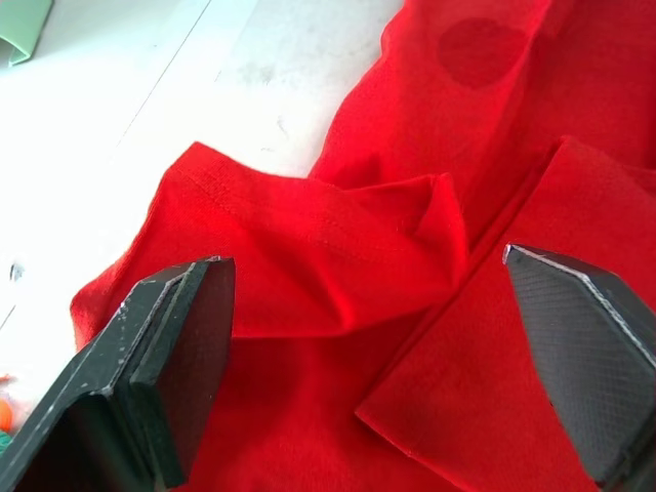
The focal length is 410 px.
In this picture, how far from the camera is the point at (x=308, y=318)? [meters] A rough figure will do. Roughly 0.11 meters from the viewpoint.
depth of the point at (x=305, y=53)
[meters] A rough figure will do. That's 0.22 meters.
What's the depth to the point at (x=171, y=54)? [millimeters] It's roughly 242 millimeters from the lens.
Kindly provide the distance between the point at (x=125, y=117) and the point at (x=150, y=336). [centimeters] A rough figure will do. The distance is about 20 centimeters.
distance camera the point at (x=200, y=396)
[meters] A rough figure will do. I'd estimate 0.07 meters.
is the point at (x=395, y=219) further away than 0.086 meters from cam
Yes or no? Yes.
